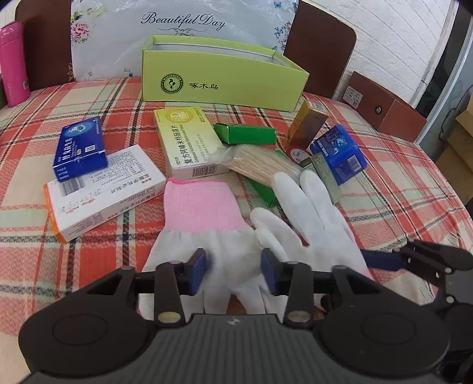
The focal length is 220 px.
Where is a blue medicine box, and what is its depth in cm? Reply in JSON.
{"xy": [79, 152], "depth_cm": 16.5}
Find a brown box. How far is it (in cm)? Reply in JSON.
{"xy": [390, 115], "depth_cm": 44.4}
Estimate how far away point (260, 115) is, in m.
0.35
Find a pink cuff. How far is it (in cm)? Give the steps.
Pixel: (194, 206)
Endpoints: (163, 204), (239, 208)
Size in the image = √((239 − 163)² + (208 − 204)²) = 76 px
Actual size ≈ 6.9 cm
Distance = focal length × actual size / size in the image = 220 × 6.9 / 76 = 20.0 cm
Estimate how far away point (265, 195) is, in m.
0.22
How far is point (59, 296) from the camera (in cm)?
11.5
